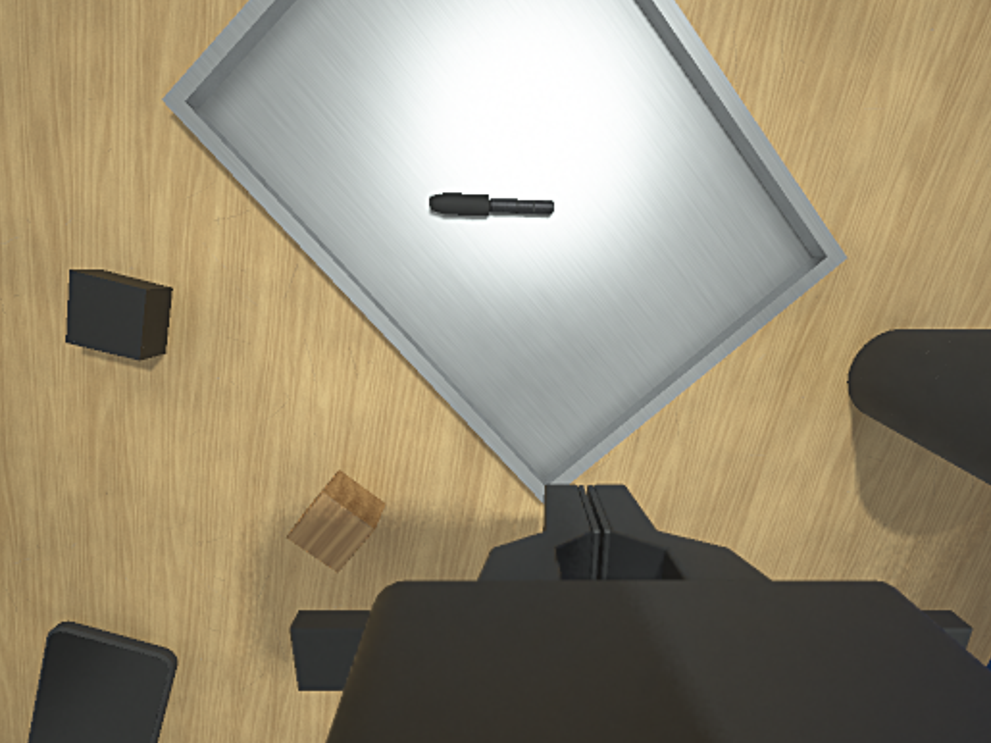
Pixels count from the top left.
Q: lateral delta fingertips to the cup
Reply in plain English.
A: In the left-right direction, the cup is displaced from the claw by 6.0 inches to the right.
Q: How far apart sideways are the gripper tips and the cube at column 337, row 522, and in what direction? Reply in plain English.
A: The left-right offset of the cube at column 337, row 522 with respect to the end effector is 4.0 inches to the left.
Q: For the TCP to reach the phone, what translation is needed in the TCP frame? Reply in plain English.
A: The three-part move needed to put the fingertips on the phone is 10.4 inches to the left, 7.9 inches down and 4.4 inches forward.
Q: Would the tray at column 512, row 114 remain out ahead of the end effector after it moves 4 inches forward? Reply YES or NO.
A: YES
